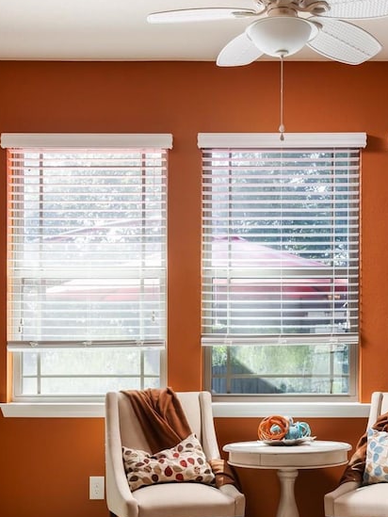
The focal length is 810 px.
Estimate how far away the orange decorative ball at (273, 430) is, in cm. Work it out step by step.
Edge pixels: (257, 428), (289, 428)
Actual size ≈ 15.8 cm
Size in pixels = 289 - 257 = 32 px
Depth = focal length × actual size / size in pixels = 810 × 15.8 / 32 = 399.9 cm
